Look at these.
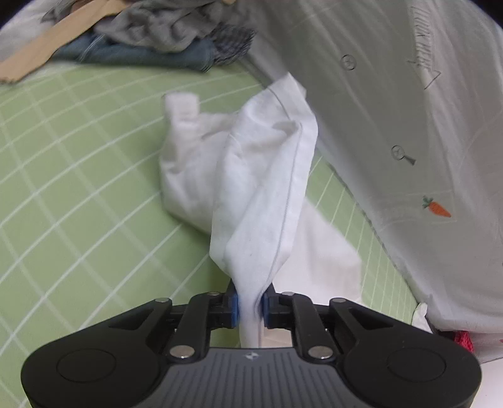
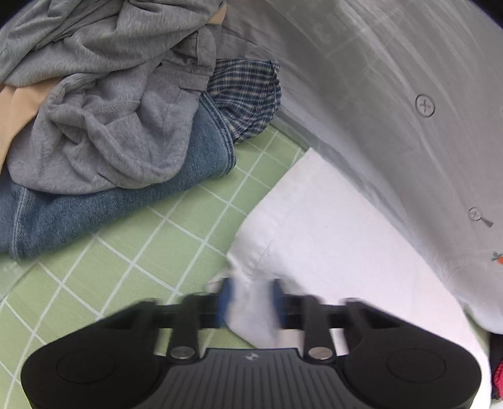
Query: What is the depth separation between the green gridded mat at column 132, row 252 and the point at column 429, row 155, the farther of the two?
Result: 7.2 cm
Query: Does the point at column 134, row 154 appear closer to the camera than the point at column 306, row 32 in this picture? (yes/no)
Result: yes
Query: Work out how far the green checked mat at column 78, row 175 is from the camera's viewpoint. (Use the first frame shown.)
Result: 16.4 cm
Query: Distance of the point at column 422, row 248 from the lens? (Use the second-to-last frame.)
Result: 41.7 cm
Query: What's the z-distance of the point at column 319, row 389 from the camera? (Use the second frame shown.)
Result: 4.4 cm
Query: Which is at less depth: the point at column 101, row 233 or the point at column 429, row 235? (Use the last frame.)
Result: the point at column 101, row 233
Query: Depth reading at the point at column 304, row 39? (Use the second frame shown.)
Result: 21.4 cm
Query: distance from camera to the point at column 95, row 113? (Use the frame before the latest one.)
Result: 19.0 cm
